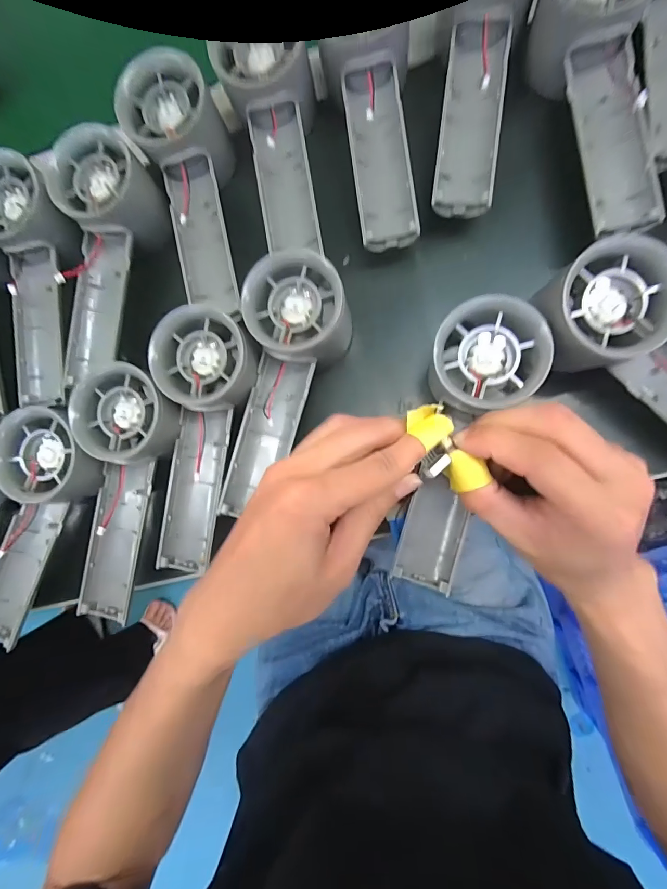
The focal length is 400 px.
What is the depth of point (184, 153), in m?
0.233
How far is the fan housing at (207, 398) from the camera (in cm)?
25.3
